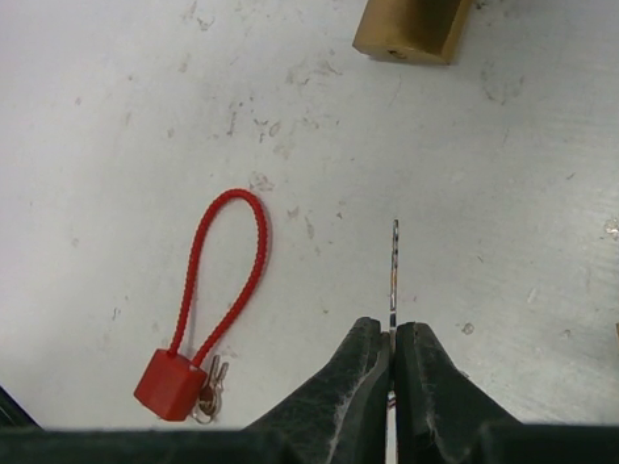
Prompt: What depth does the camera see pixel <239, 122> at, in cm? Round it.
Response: About 37 centimeters from the camera.

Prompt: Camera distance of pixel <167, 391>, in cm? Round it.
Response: 34 centimeters or so.

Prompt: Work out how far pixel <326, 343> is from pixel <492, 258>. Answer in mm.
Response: That's roughly 98 millimeters.

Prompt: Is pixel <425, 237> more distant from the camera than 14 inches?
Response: Nope.

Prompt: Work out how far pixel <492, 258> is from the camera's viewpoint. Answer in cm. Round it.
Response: 24 centimeters from the camera.

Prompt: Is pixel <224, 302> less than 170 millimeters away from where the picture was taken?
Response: Nope.

